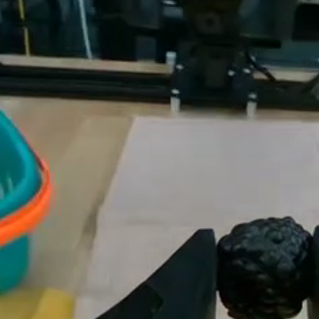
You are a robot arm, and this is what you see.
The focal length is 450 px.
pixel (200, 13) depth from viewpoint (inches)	13.4
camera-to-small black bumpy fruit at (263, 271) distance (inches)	3.6
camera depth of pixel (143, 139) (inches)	21.1
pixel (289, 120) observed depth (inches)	23.2
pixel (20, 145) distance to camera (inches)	12.3
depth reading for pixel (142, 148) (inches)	20.4
